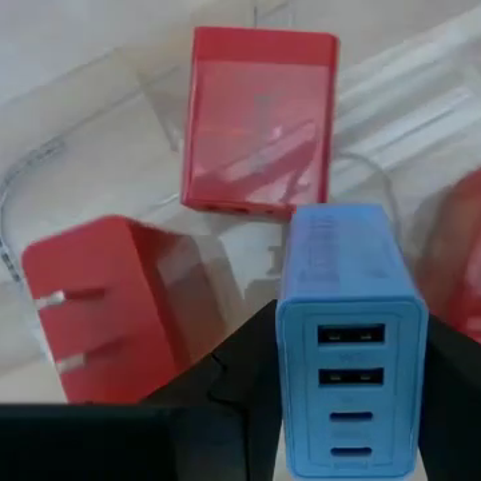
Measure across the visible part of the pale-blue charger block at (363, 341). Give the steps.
True span: about 2.6 cm
Edges: (277, 341), (425, 341)
Apparent span = 425 - 277 = 148 px
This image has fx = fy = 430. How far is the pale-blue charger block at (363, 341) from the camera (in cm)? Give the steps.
Depth = focal length * true span / apparent span = 430 * 2.6 / 148 = 7.6 cm
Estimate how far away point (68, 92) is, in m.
0.165
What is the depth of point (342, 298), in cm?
7.4
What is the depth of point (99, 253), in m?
0.104
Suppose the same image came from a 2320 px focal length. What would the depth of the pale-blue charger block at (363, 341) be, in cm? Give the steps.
Depth = focal length * true span / apparent span = 2320 * 2.6 / 148 = 40.8 cm
